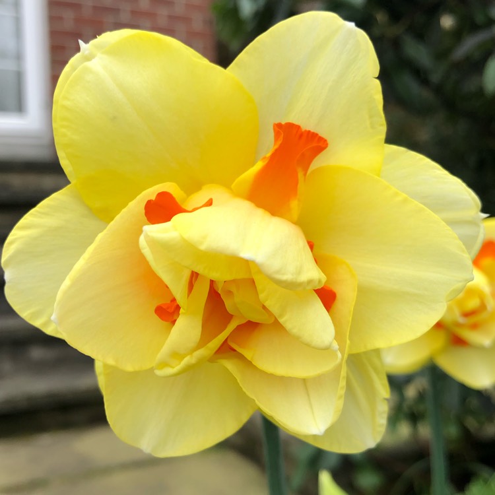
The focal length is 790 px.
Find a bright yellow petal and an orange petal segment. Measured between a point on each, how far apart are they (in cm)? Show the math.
Bright yellow petal: pixel (150, 122), depth ≈ 16.2 cm
Orange petal segment: pixel (282, 170), depth ≈ 15.8 cm
Offset across the image ≈ 2.9 cm
Depth offset = 16.2 − 15.8 = 0.4 cm
Straight-line distance = √(offset across the image² + depth offset²) = √(2.9² + 0.4²) = 2.9 cm
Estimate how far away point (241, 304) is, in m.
0.155
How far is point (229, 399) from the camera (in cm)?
16.7
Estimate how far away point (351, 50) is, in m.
0.161
